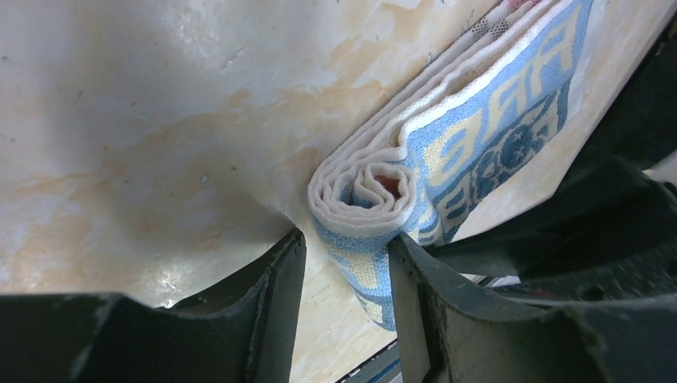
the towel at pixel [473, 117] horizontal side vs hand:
right
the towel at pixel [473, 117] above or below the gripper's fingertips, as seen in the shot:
above
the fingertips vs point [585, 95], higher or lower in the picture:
lower
